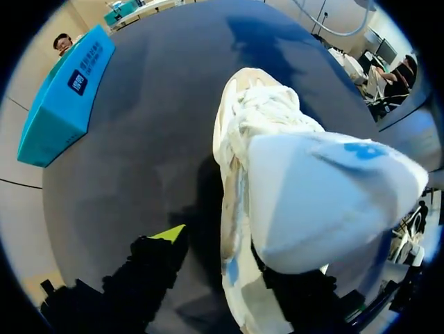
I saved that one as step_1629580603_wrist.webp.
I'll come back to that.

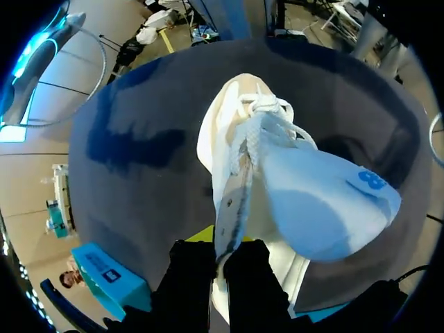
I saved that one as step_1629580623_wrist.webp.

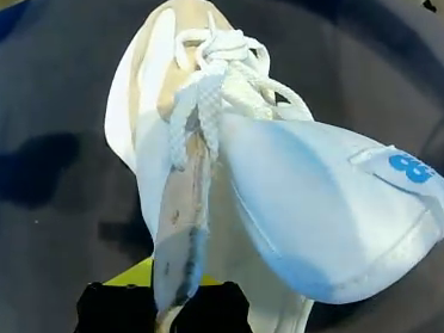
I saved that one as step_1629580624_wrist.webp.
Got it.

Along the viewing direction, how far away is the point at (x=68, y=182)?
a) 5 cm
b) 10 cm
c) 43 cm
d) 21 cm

d

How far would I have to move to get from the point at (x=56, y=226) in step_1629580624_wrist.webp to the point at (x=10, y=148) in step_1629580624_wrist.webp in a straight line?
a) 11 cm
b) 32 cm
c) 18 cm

a

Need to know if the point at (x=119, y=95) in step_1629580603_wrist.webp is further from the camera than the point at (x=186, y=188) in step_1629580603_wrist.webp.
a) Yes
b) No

a

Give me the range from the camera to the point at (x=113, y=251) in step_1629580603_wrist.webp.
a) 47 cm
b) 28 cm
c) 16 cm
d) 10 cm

c

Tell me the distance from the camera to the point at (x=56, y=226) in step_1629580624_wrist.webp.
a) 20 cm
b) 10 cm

a

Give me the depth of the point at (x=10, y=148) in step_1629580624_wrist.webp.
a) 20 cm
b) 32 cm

a

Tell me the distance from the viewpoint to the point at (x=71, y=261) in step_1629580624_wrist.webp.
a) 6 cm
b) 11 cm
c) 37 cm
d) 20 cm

d

